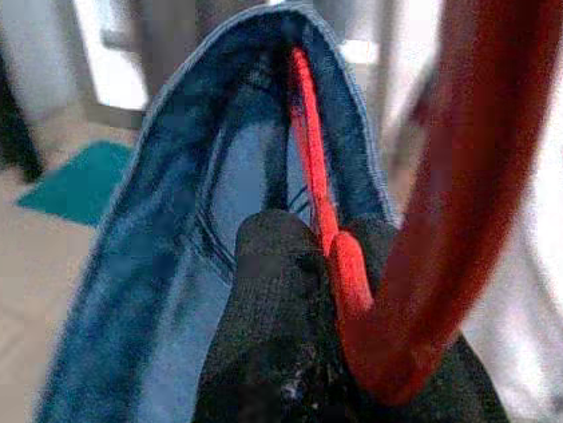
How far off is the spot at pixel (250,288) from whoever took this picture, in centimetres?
Close to 6.9 cm.
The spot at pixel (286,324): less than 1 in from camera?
no
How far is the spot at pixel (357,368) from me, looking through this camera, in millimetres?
It's 64 mm away.
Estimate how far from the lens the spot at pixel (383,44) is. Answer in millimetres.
I'd estimate 819 mm.
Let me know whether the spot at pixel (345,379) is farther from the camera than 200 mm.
no
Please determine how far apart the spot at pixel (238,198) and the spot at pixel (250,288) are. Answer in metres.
About 0.119 m.
